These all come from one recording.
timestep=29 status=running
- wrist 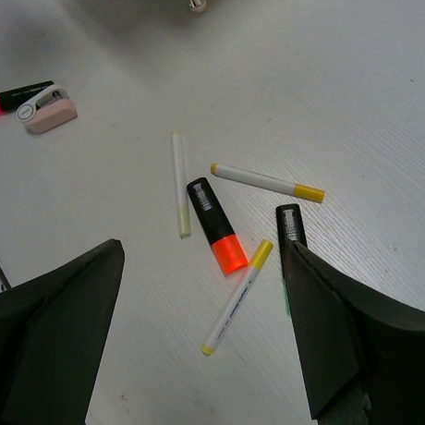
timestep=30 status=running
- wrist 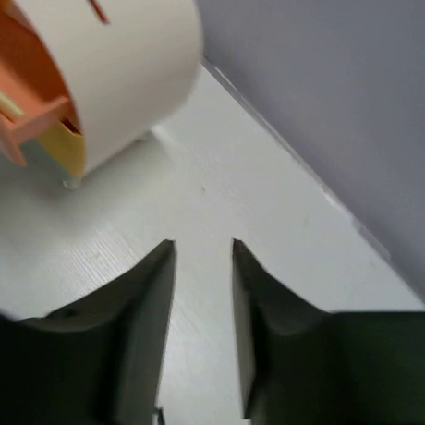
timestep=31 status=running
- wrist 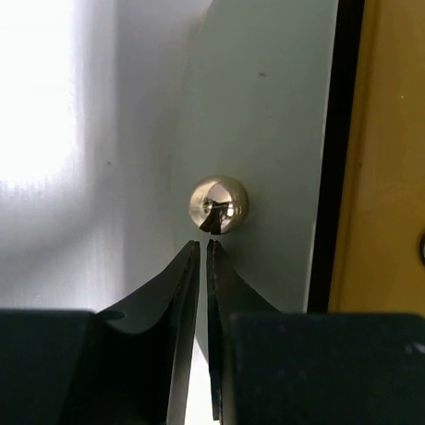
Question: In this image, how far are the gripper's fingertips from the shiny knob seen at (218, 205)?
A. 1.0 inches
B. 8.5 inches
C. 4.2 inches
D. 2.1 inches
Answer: A. 1.0 inches

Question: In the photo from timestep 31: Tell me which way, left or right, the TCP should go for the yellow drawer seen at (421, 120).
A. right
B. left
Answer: A. right

